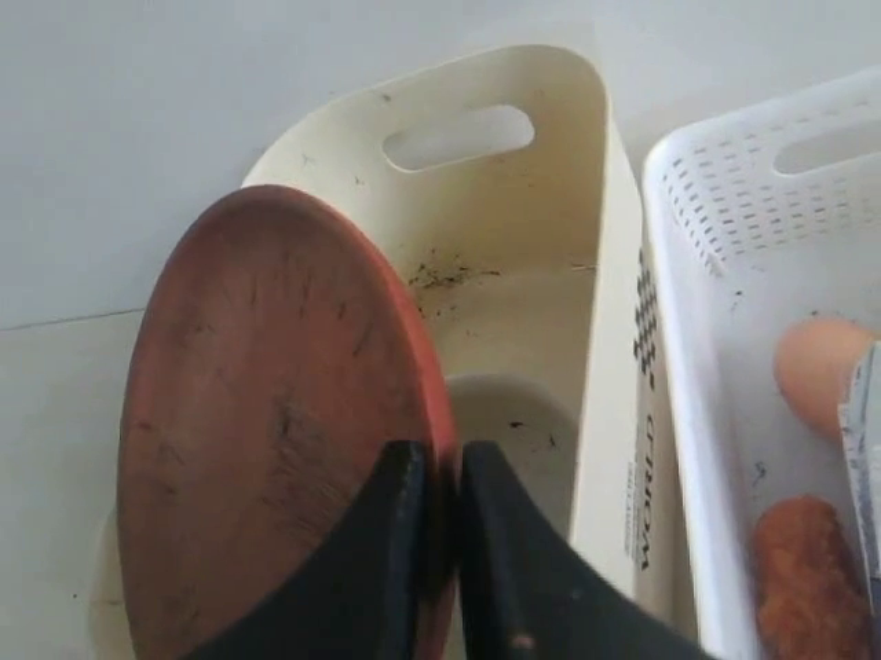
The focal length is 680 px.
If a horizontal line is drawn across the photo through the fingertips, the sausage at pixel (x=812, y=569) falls below it.
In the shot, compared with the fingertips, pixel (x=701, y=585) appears lower.
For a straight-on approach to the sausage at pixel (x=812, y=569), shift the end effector 4.9 in right and 3.5 in down.
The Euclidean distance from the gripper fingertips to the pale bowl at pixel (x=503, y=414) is 9.2 in.
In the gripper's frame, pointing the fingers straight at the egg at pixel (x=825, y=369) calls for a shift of 5.6 in right and 1.4 in down.
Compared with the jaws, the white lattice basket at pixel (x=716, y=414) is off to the right.
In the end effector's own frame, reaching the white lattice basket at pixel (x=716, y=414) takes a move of 4.3 in right, 2.4 in down and 5.3 in forward.
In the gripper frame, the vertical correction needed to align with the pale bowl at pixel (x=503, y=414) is 4.0 in down.
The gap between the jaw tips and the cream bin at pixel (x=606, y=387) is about 3.6 in.
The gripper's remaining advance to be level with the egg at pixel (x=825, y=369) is 4.9 in.
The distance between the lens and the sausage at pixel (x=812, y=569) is 8.9 in.
